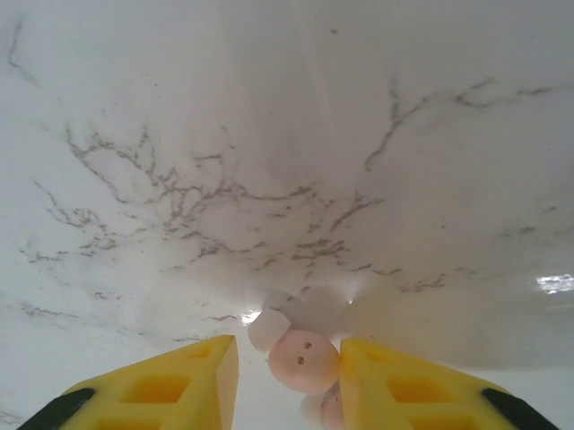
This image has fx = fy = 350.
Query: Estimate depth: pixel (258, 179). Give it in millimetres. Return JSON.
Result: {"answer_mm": 89}
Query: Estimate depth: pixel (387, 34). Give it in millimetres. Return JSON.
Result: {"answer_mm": 69}
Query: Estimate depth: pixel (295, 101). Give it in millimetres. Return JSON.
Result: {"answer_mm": 80}
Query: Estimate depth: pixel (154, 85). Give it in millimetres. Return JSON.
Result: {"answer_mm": 89}
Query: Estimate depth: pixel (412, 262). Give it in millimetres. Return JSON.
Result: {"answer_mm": 84}
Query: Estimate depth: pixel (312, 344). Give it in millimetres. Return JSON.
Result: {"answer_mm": 96}
